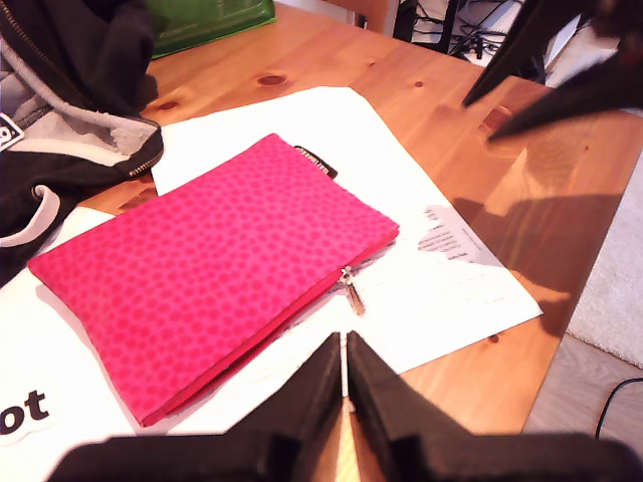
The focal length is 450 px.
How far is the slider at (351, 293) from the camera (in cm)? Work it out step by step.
Physical size ≈ 3.2 cm
Endpoints: (342, 269), (359, 315)
Size in pixels = √((359 - 342)² + (315 - 269)²) = 49 px
Distance from the camera = focal length · physical size / size in pixels = 450 · 3.2 / 49 = 29.4 cm
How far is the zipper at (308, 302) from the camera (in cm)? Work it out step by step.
Physical size ≈ 19.3 cm
Endpoints: (152, 424), (397, 234)
Size in pixels = √((397 - 152)² + (424 - 234)²) = 310 px
Distance from the camera = focal length · physical size / size in pixels = 450 · 19.3 / 310 = 28.0 cm
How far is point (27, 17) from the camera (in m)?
0.39
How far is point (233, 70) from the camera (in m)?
0.50
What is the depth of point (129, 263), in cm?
27.8
